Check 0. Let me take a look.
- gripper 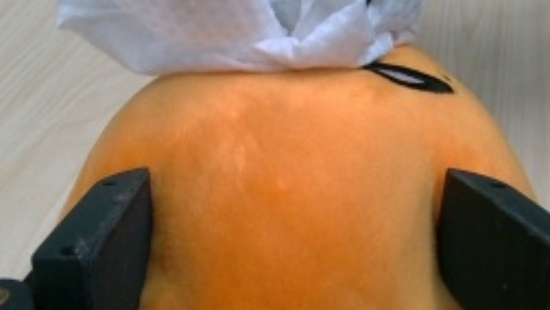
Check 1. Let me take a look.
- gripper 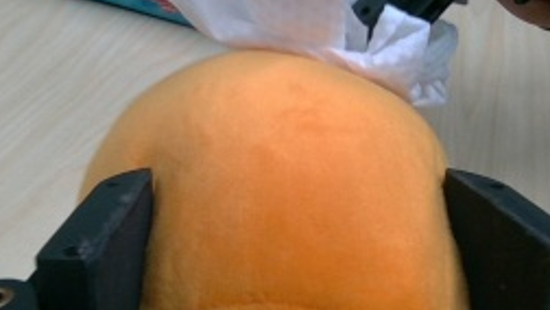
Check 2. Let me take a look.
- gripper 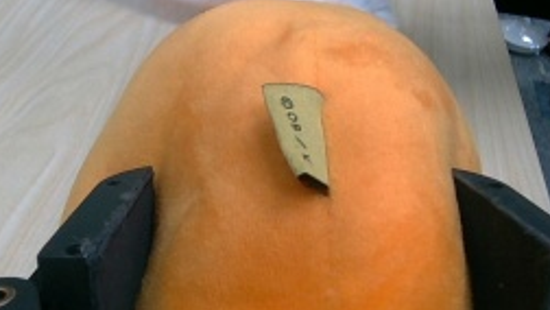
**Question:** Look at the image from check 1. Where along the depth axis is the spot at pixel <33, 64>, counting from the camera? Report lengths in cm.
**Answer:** 28.8 centimetres

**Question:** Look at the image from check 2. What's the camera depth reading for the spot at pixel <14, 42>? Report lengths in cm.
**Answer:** 26.6 centimetres

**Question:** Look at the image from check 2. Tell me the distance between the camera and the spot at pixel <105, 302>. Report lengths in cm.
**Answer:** 6.5 centimetres

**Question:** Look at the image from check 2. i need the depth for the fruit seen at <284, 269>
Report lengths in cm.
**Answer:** 7.2 centimetres

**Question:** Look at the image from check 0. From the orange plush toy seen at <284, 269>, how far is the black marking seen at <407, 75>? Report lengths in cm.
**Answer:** 5.2 centimetres

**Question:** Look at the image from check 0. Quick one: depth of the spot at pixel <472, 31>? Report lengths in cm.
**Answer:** 27.9 centimetres

